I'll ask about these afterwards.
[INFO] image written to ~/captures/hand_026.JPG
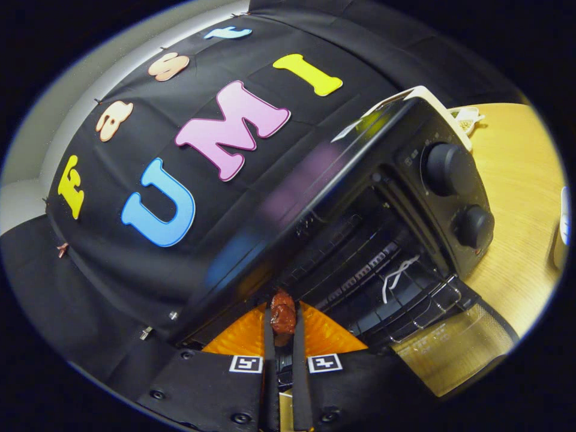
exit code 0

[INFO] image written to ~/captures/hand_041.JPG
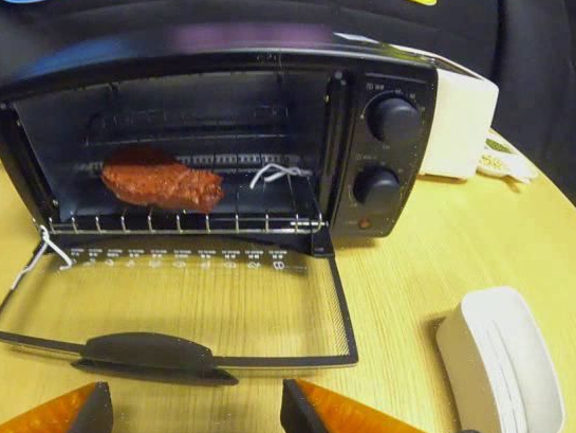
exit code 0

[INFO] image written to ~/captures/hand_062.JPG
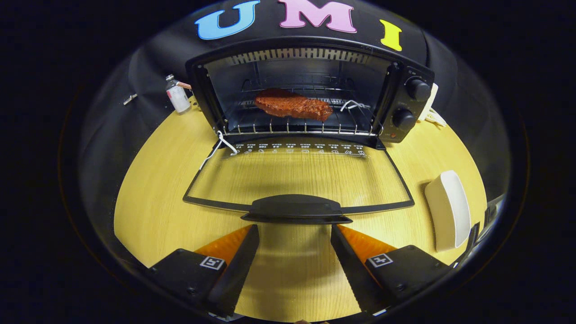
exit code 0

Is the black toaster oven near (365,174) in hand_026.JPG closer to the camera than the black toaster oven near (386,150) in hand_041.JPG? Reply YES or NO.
YES.
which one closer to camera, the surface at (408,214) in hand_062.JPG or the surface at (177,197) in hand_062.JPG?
The surface at (408,214) in hand_062.JPG.
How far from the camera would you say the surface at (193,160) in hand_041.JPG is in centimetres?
Approx. 33.6cm.
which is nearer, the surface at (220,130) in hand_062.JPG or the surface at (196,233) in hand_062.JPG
The surface at (196,233) in hand_062.JPG.
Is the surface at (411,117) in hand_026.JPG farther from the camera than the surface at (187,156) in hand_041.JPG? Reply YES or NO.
NO.
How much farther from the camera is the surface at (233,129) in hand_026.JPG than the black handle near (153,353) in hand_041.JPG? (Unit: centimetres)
41.4cm.
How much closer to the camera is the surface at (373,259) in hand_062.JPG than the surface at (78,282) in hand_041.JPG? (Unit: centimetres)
19.5cm.
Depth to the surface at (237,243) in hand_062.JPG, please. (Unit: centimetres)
Approx. 10.3cm.
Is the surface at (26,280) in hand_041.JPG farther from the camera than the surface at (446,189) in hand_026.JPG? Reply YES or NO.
YES.
